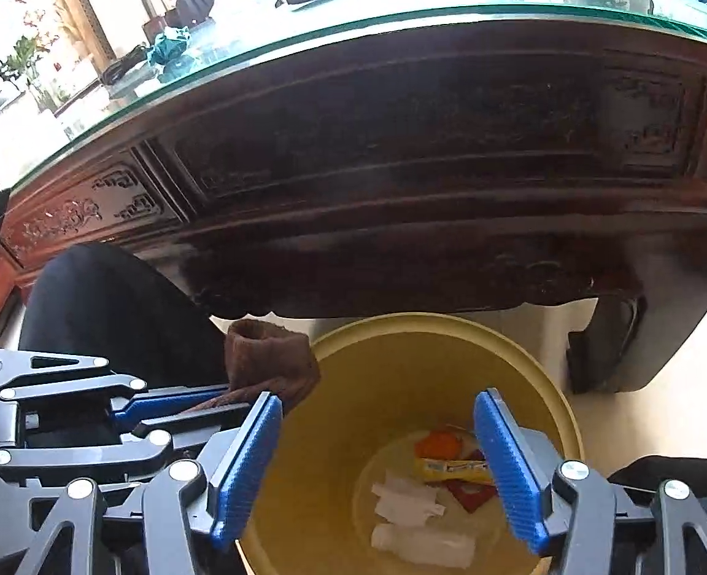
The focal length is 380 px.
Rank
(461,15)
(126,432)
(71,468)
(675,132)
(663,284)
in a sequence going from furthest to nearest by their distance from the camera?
(663,284) → (675,132) → (461,15) → (126,432) → (71,468)

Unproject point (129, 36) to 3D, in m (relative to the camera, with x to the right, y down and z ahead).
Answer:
(-1.546, -1.709, 1.800)

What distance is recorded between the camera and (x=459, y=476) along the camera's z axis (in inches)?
17.12

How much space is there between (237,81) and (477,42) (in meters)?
0.139

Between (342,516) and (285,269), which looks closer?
(285,269)

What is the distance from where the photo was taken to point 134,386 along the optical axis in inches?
5.38

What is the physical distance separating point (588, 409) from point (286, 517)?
1.388 ft

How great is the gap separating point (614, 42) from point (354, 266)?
261 millimetres

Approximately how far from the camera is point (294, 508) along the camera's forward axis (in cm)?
33.6

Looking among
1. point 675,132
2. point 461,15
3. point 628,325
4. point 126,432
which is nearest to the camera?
point 126,432

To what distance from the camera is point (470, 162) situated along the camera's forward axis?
9.65 inches

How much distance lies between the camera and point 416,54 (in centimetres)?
17.4

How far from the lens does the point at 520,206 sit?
0.254 metres

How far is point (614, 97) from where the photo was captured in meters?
0.177

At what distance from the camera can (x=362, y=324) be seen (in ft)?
1.128

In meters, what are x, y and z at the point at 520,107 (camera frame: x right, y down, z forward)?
(0.104, -0.116, 0.203)

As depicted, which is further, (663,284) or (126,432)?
(663,284)

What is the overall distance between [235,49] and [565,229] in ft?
0.897

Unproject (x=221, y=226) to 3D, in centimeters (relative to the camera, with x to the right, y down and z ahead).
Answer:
(-11.7, -5.4, 31.6)

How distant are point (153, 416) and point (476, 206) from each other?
0.243 metres

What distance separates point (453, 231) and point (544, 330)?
37.1 cm

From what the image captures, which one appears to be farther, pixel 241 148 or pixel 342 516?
pixel 342 516

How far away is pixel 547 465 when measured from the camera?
0.074m
